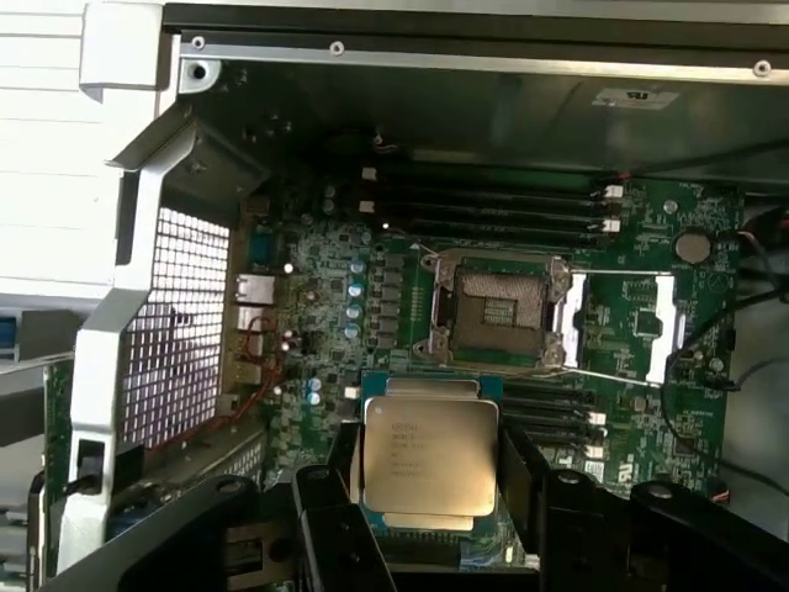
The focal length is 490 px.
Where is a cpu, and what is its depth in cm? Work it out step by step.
Position in the image: (430, 455)
Endpoints: (422, 531), (428, 375)
Size in pixels = sqrt((428 - 422)**2 + (531 - 375)**2) = 156 px
Real size ~ 4.5 cm
Depth = focal length * real size / size in pixels = 490 * 4.5 / 156 = 14.1 cm
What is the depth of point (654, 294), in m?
0.304
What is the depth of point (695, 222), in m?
0.303
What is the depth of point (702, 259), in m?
0.297
